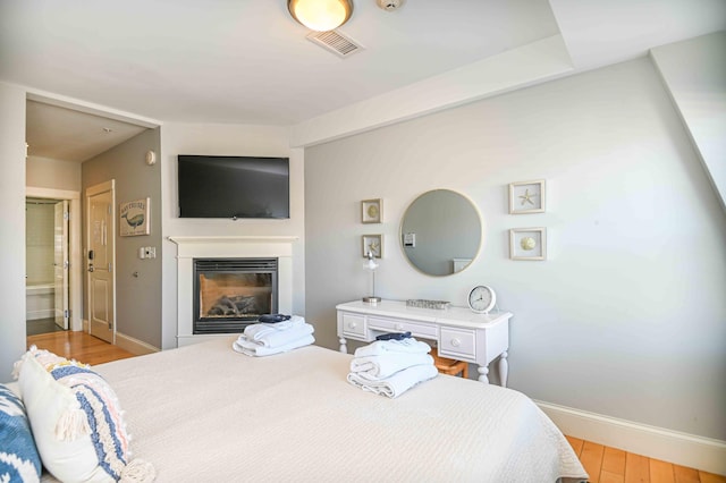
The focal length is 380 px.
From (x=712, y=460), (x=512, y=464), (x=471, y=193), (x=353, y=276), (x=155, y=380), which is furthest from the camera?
(x=353, y=276)

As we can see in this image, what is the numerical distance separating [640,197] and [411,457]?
2019 millimetres

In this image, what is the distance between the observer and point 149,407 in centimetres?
134

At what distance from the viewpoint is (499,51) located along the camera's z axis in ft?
8.14

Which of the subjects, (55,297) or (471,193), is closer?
(471,193)

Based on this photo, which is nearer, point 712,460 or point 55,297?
point 712,460

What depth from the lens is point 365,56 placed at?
252 centimetres

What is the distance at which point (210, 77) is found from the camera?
9.25ft

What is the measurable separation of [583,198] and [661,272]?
0.58 m

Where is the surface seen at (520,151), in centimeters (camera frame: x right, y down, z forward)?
(106, -61, 256)

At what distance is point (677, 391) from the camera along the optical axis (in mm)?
2057

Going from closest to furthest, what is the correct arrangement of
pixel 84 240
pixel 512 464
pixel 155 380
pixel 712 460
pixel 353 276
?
1. pixel 512 464
2. pixel 155 380
3. pixel 712 460
4. pixel 353 276
5. pixel 84 240

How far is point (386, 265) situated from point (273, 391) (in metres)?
1.92

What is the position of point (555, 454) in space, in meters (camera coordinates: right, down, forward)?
(0.70, 0.77, 1.37)

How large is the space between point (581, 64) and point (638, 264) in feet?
3.98

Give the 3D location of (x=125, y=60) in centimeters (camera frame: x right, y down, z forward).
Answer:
(-161, -122, 256)

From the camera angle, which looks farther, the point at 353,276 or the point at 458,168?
the point at 353,276

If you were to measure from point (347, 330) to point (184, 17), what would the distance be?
2286 millimetres

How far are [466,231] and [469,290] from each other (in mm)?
435

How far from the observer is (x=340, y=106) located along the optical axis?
3.42 metres

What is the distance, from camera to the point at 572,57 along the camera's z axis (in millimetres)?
2164

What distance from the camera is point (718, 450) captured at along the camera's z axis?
194 centimetres

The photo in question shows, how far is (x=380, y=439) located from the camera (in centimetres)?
111
